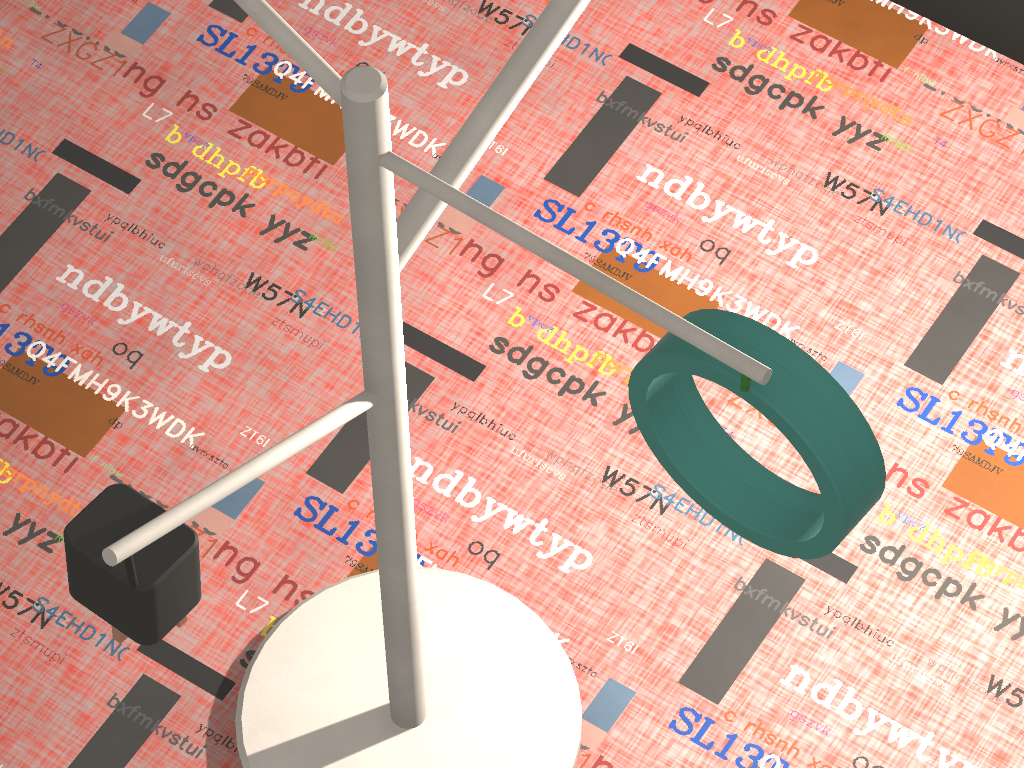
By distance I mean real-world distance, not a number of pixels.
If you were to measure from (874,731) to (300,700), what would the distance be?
255mm

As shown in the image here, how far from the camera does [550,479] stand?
1.624m

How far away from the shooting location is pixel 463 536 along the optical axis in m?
1.607

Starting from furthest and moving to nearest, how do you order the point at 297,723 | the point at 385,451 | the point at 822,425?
the point at 297,723 → the point at 385,451 → the point at 822,425

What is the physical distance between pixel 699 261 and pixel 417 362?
148 mm

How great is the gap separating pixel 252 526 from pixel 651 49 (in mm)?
339

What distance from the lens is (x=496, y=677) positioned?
1.551 m

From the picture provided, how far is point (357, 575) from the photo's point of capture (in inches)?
62.31

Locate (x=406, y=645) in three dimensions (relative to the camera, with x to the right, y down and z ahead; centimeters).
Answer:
(-4.5, 11.0, 147.5)

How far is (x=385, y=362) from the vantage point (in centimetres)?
129.6

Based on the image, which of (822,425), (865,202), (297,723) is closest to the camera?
(822,425)

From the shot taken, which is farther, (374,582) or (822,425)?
(374,582)

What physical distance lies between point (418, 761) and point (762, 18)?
1.513ft

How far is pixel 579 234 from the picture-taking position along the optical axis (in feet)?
5.583

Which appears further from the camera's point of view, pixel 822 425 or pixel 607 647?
pixel 607 647

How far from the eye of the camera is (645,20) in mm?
1776

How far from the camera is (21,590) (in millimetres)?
1594

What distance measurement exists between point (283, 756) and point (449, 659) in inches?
3.42

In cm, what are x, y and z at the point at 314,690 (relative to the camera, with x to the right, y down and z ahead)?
(-8.7, 13.6, 154.8)

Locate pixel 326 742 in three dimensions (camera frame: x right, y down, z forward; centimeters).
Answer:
(-8.1, 15.7, 153.3)

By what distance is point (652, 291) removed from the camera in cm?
168.3

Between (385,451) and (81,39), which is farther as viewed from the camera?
(81,39)

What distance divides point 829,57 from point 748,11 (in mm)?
50
